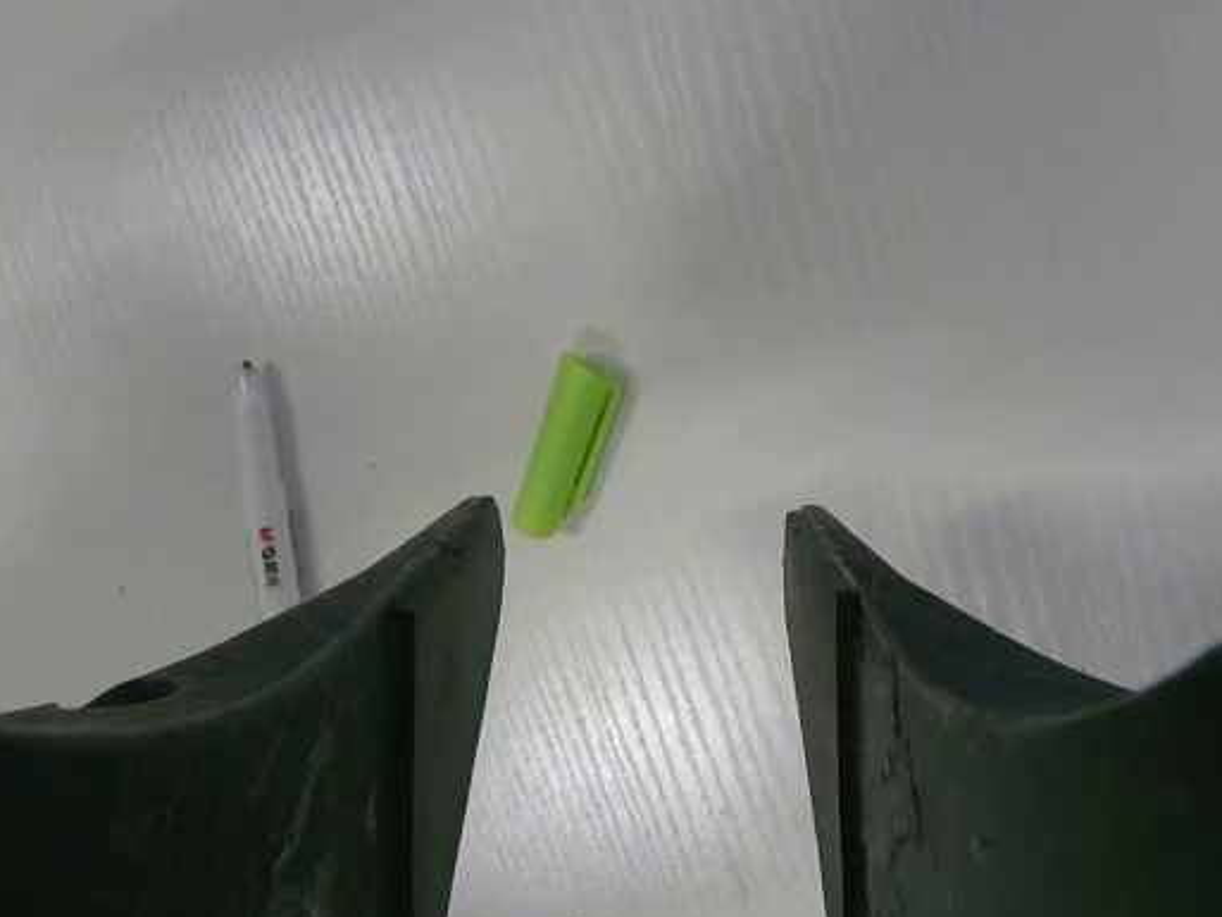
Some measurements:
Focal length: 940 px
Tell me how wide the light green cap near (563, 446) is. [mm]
16
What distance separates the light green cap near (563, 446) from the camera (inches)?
8.1
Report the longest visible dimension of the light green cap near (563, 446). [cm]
4.2
